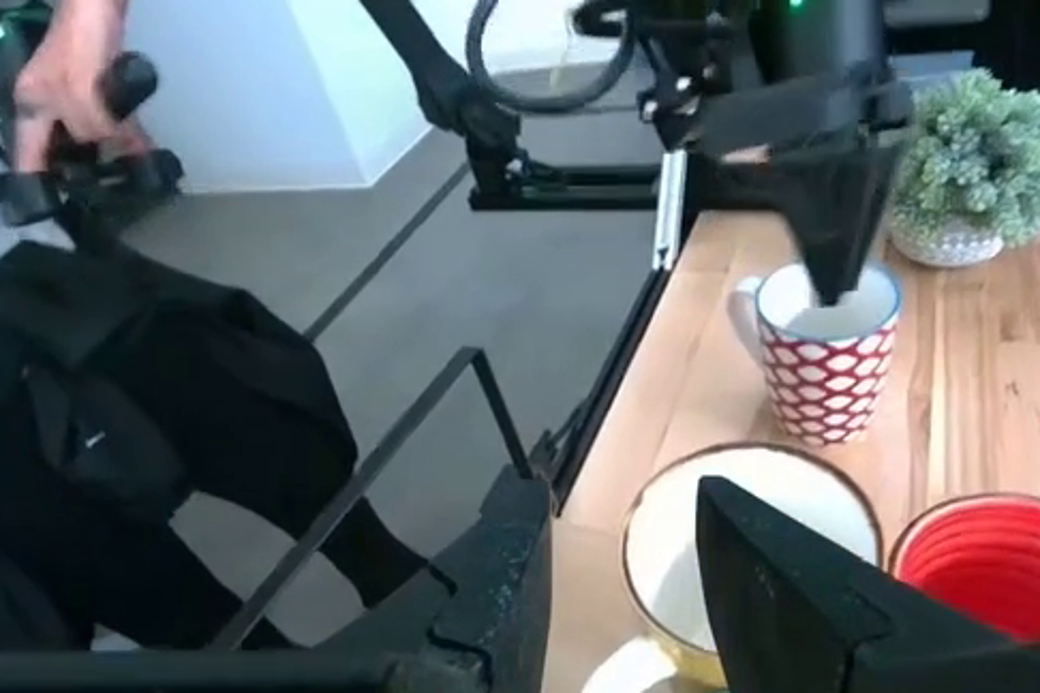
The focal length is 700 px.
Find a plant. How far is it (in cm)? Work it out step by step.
Location: (989, 167)
Edge pixels: (975, 227), (1009, 90)
Apparent size = sqrt((1009 - 975)^2 + (227 - 90)^2) = 141 px
True size ≈ 10.0 cm
Depth = focal length * true size / apparent size = 700 * 10.0 / 141 = 49.6 cm
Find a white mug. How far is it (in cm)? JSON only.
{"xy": [780, 473], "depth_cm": 26.8}
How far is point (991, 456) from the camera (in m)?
0.44
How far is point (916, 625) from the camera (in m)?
0.06
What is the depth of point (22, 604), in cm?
69.5
